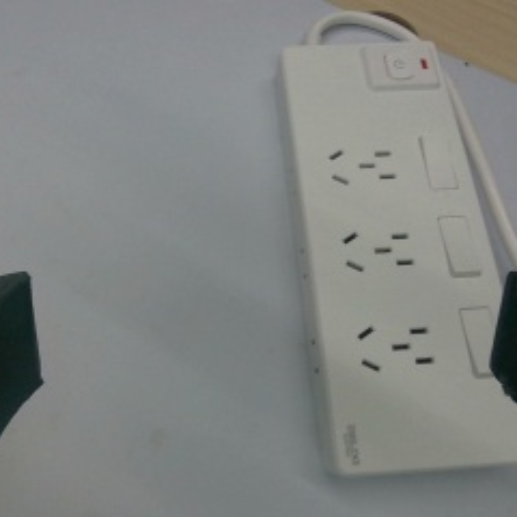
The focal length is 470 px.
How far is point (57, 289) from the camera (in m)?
0.230
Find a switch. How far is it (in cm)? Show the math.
Location: (466, 266)
Edges: (453, 215), (467, 276)
Span in the image = sqrt((467 - 453)**2 + (276 - 215)**2) = 63 px
Physical span ~ 3.0 cm
Depth = focal length * physical span / span in the image = 470 * 3.0 / 63 = 22.4 cm
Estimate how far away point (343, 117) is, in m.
0.236
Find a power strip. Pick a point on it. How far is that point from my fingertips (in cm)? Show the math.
Where the fingertips would meet: pixel (256, 285), depth ~ 11.2 cm
Power strip: pixel (401, 287), depth ~ 20.6 cm
Forward = object depth - fingertip depth = 20.6 - 11.2 = 9.4 cm
Right of the fingertips ~ 7.2 cm
Down from the fingertips ~ 0.7 cm
Straight-line distance = sqrt(forward**2 + right**2 + down**2) = sqrt(9.4**2 + 7.2**2 + 0.7**2) = 11.9 cm
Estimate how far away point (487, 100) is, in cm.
27.0
